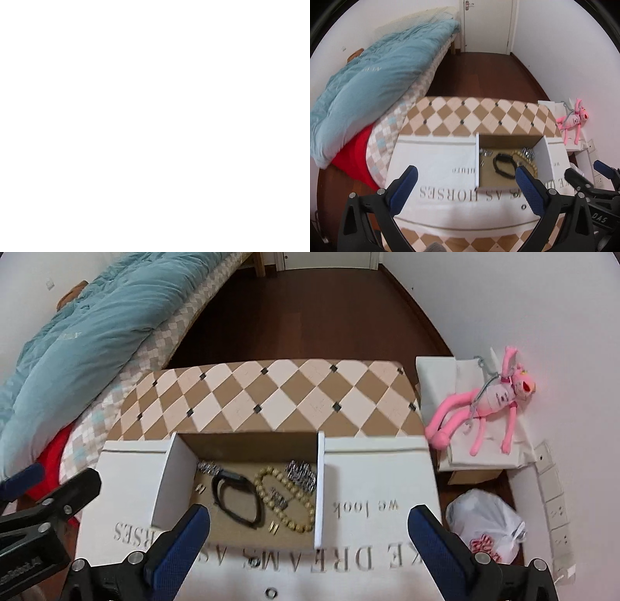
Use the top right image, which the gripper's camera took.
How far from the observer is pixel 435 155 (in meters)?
0.309

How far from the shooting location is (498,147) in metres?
0.306

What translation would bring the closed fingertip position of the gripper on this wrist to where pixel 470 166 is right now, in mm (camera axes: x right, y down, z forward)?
(12, 54, 161)

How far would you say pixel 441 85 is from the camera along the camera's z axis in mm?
1221

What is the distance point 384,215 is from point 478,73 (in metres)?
1.548

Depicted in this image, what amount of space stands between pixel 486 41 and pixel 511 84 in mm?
1126

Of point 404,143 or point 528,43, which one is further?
point 528,43

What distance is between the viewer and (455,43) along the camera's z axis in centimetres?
168.3

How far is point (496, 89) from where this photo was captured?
3.910 feet

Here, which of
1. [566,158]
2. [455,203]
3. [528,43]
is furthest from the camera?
[528,43]

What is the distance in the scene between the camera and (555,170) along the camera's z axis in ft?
0.889

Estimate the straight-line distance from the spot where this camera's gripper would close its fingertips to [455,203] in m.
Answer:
0.173

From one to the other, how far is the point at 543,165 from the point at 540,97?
1.215 metres

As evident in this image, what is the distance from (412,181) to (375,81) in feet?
1.240

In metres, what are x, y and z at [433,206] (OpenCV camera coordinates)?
(-0.076, 0.176, 0.233)

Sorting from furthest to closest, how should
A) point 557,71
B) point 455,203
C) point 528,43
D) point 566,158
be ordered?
point 528,43 > point 557,71 > point 566,158 > point 455,203

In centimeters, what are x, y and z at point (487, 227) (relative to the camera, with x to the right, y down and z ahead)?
(4.9, 22.0, 20.3)

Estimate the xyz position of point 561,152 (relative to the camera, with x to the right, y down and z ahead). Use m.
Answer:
(0.320, 0.072, 0.301)

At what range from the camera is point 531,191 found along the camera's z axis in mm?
75

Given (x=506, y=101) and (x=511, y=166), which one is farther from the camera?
(x=506, y=101)

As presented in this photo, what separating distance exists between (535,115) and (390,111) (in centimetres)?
53.6

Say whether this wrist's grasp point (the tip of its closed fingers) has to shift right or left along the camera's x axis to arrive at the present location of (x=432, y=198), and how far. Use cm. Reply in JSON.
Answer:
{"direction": "left", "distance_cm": 7.9}

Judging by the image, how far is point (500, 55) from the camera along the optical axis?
179.2 centimetres

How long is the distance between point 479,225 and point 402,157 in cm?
27.3

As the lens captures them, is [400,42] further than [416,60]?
Yes

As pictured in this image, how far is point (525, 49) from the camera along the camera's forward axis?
50.93 inches

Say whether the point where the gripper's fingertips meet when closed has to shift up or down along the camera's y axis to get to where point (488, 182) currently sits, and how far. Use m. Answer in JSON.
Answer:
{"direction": "down", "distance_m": 0.088}
